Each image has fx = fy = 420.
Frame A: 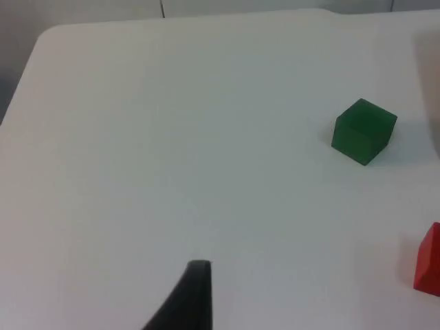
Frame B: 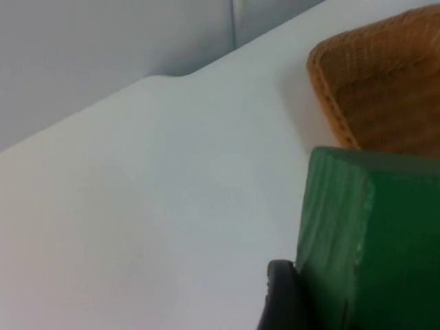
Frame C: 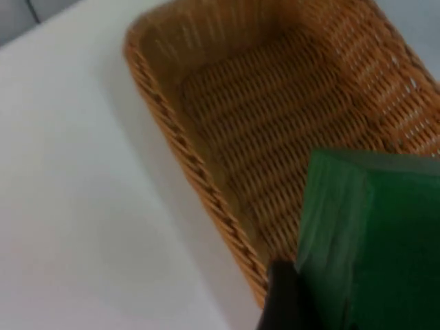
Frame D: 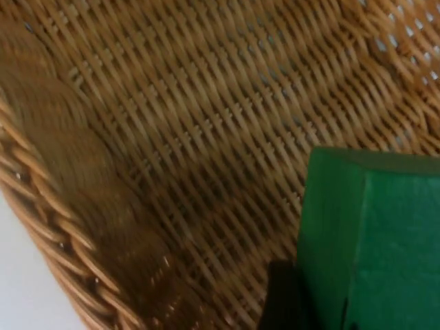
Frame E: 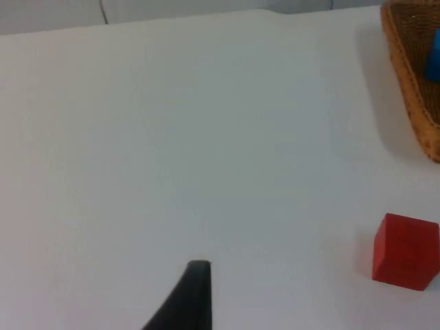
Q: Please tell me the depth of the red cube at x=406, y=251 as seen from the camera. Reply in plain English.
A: 38.6 cm, roughly.
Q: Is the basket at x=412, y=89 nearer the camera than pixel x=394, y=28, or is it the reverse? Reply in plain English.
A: The basket at x=412, y=89 is nearer.
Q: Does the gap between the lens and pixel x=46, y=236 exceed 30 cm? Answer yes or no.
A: yes
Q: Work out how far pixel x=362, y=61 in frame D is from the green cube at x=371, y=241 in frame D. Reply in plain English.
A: I get 15.1 cm.
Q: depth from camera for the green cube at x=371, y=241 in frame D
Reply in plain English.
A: Maybe 7.6 cm.
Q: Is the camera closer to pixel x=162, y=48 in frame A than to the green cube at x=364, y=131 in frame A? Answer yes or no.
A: no
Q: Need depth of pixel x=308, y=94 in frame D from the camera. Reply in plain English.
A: 19.7 cm or so.
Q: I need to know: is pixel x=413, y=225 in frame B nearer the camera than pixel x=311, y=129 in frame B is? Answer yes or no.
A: yes
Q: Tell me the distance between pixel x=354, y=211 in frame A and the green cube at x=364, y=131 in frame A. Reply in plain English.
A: About 9.0 cm apart.
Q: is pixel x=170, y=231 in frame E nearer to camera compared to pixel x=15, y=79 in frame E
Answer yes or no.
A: yes
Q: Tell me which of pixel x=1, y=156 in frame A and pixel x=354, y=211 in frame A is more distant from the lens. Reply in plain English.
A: Pixel x=1, y=156 in frame A lies farther out.
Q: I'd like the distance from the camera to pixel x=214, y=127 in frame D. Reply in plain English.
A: The camera is 18.7 cm from pixel x=214, y=127 in frame D.
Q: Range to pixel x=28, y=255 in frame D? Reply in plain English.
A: Roughly 17.7 cm from the viewpoint.
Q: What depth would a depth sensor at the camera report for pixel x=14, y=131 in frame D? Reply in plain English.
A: 12.2 cm.
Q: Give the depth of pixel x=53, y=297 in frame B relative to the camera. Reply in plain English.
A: That's 45.7 cm.
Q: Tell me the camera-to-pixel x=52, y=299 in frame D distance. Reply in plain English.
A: Roughly 17.5 cm from the viewpoint.
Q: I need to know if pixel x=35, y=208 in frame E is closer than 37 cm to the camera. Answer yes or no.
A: no
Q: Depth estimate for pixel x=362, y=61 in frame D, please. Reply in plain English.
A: Around 20.5 cm.
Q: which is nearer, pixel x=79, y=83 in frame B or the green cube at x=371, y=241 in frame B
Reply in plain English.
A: The green cube at x=371, y=241 in frame B is closer to the camera.
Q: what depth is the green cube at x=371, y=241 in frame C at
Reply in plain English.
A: 7.4 cm, roughly.
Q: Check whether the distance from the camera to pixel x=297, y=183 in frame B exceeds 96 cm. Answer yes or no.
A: no
